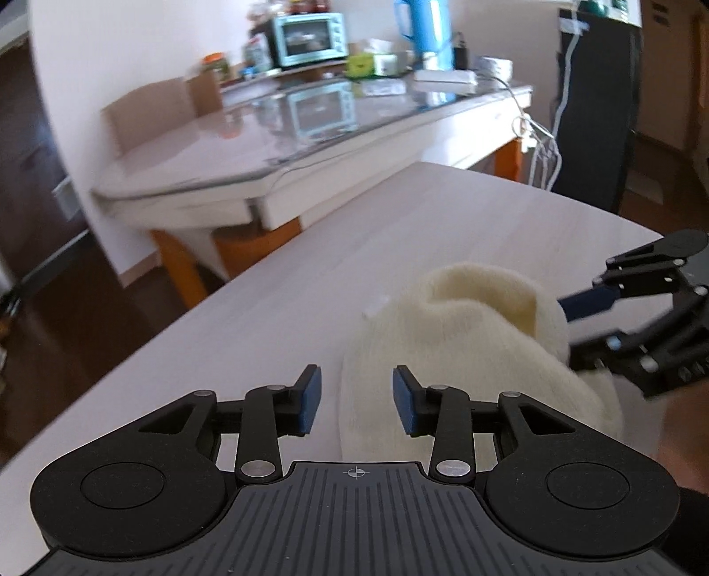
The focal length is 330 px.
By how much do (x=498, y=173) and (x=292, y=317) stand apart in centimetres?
97.6

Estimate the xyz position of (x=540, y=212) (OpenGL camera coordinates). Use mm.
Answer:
(222, 95, -343)

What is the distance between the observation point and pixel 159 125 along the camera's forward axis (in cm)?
116.8

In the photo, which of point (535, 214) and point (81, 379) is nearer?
point (535, 214)

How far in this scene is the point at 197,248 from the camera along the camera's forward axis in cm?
44.6

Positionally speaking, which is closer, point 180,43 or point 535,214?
point 535,214

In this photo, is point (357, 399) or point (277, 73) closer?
point (357, 399)

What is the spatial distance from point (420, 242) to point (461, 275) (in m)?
0.141

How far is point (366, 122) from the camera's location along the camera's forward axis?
15.46 inches

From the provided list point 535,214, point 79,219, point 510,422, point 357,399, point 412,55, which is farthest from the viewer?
point 79,219

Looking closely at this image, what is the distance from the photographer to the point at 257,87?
148.3cm

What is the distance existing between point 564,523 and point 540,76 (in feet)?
4.755

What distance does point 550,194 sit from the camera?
37.5 cm

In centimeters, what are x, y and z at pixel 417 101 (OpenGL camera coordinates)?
(10.8, 33.1, -49.7)

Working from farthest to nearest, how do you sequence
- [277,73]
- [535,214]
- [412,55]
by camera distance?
[277,73] > [412,55] > [535,214]

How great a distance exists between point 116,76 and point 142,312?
1184mm

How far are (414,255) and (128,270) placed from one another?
5.887 ft

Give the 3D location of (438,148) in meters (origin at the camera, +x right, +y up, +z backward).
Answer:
(0.144, 0.245, -0.514)

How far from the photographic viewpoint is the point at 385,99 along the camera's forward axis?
0.527m

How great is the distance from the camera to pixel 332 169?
35.2 cm

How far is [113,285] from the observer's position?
1.579 m

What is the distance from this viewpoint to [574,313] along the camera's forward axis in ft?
0.595

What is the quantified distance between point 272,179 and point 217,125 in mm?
499
